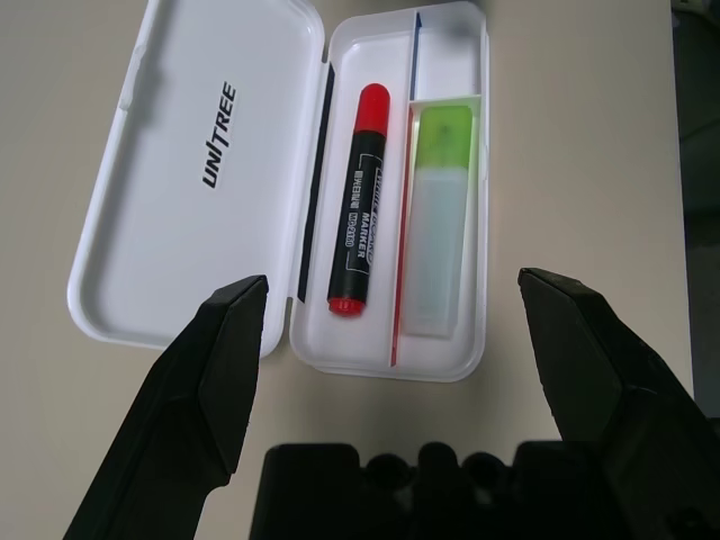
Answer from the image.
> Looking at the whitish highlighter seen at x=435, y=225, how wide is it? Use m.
about 0.025 meters
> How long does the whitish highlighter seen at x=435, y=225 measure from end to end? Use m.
about 0.113 meters
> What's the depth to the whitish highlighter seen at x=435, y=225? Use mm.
about 208 millimeters
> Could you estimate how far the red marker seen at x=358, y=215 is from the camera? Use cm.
about 21.0 centimeters
